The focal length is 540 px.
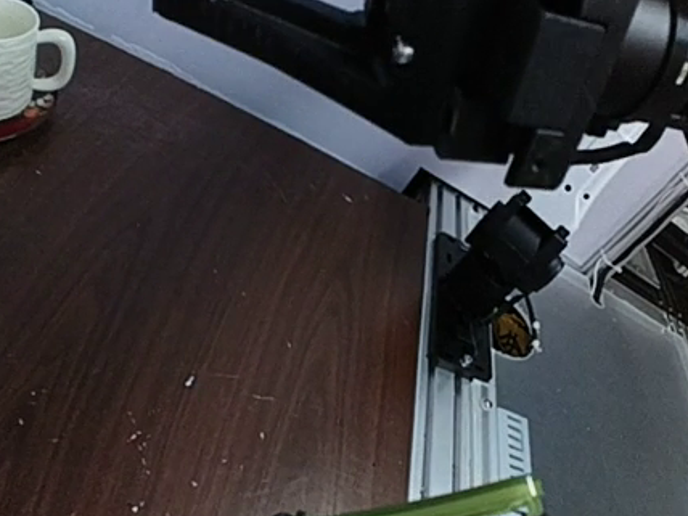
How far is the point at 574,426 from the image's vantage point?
1.716 feet

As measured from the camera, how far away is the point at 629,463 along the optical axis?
20.56 inches

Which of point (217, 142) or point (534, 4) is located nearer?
point (534, 4)

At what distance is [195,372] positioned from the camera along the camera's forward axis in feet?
1.244

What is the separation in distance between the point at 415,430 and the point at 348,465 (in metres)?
0.076

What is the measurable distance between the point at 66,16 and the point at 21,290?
49.4cm

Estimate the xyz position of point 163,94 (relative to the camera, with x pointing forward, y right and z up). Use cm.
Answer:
(58.3, -21.1, 18.7)

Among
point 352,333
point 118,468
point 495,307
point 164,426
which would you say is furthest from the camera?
point 495,307

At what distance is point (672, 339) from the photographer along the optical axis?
78.5cm

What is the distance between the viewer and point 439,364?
49.6 centimetres

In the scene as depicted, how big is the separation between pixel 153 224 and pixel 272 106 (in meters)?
0.286

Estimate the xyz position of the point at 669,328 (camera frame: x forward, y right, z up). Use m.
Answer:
(0.811, 0.559, -0.123)

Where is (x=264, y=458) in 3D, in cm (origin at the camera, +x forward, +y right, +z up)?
(35.8, -5.8, -13.9)

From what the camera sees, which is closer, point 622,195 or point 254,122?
point 254,122

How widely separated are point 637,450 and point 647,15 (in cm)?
58.2

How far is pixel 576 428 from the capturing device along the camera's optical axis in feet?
1.714

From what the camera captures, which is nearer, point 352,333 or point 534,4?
point 534,4

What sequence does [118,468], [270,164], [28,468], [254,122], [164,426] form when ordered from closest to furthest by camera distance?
1. [28,468]
2. [118,468]
3. [164,426]
4. [270,164]
5. [254,122]

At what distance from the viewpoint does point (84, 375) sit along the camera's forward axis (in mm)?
336

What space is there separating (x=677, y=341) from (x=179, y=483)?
0.823 metres

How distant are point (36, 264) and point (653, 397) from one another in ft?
2.406

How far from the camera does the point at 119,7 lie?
64.0 cm

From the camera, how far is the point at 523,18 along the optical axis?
3.96 inches
